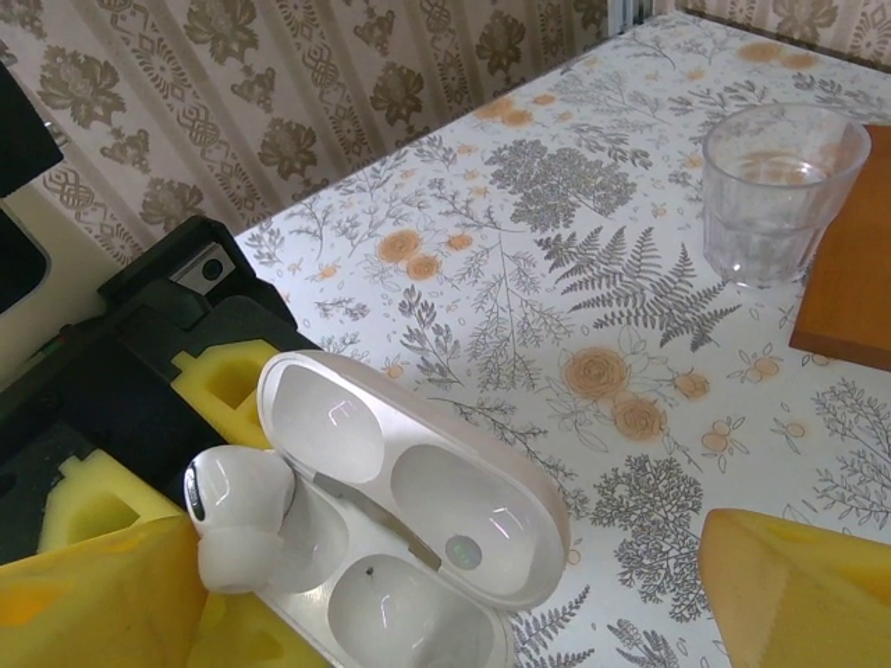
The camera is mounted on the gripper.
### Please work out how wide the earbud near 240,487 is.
about 1.3 centimeters

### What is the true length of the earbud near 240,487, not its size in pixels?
about 2.2 centimeters

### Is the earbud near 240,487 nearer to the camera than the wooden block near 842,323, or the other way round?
the earbud

